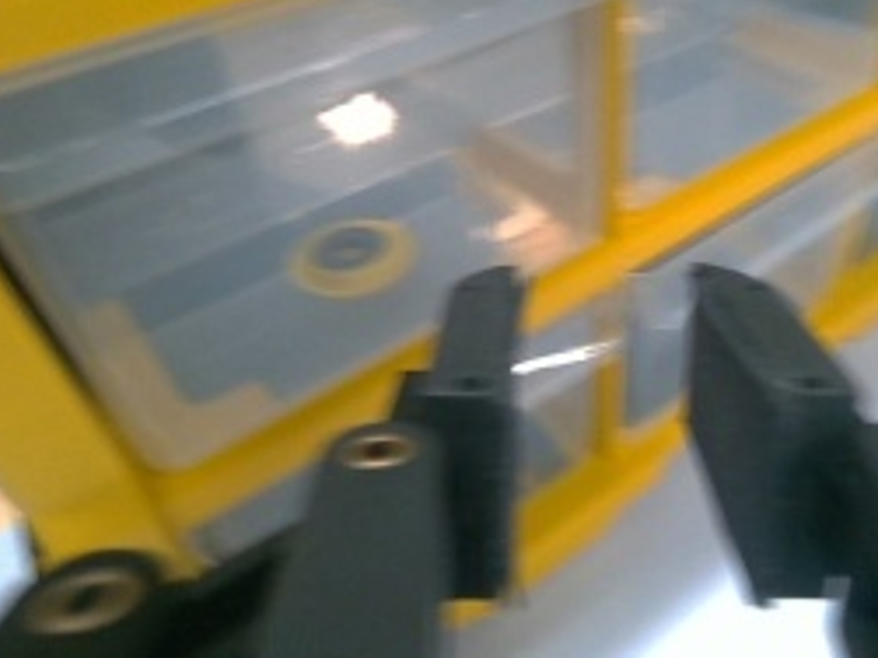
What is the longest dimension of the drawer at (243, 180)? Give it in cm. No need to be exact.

Around 11 centimeters, longest side.

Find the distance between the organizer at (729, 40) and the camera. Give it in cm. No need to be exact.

Roughly 19 centimeters from the viewpoint.

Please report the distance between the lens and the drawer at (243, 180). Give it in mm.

Maybe 124 millimeters.

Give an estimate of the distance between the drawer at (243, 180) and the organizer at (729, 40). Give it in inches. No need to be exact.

I'd say 5 inches.

